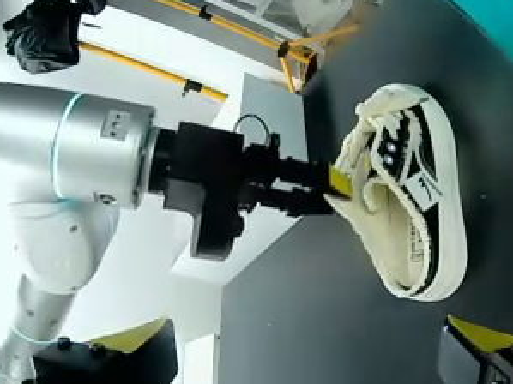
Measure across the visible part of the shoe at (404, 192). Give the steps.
Actual size ~ 12.9 cm
Endpoints: (330, 201), (458, 187)
Apparent size = sqrt((458 - 330)**2 + (201 - 187)**2) = 129 px
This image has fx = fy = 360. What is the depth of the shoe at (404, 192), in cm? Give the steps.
Distance from the camera = focal length * actual size / apparent size = 360 * 12.9 / 129 = 36.0 cm
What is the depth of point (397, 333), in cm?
35.9
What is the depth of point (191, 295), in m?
1.62
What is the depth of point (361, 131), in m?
0.39
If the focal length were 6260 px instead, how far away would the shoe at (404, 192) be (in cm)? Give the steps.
Distance from the camera = focal length * actual size / apparent size = 6260 * 12.9 / 129 = 626.0 cm
